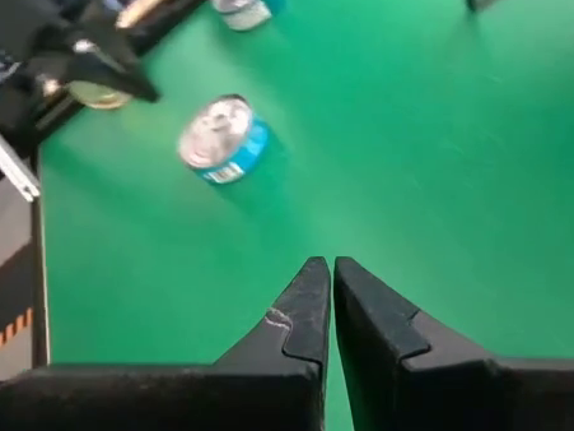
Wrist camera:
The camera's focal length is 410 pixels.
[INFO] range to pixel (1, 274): 209.2 centimeters.
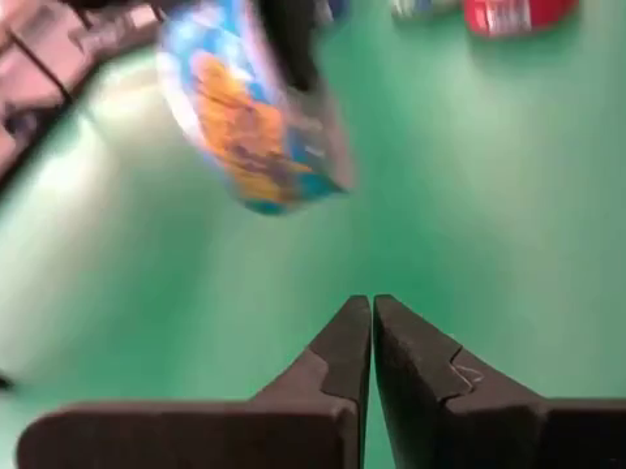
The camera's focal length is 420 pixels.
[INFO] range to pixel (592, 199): 19.7 centimeters.
